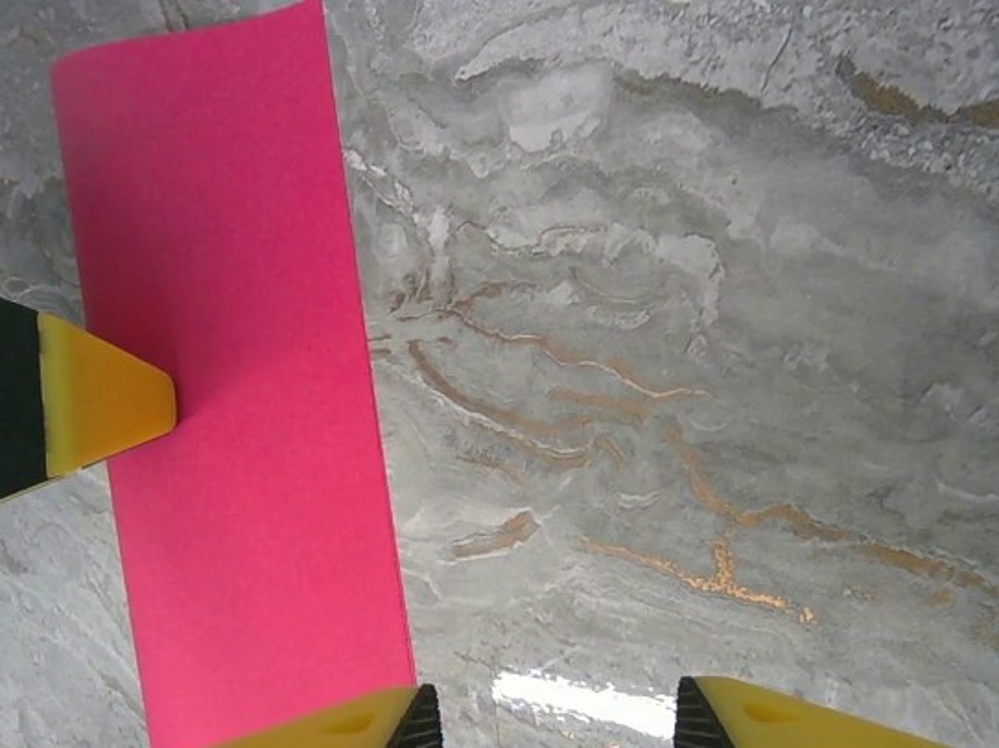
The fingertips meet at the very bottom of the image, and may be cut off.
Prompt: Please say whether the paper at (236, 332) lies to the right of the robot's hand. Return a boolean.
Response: False

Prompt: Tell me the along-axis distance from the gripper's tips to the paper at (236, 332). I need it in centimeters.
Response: Around 12.1 centimeters.

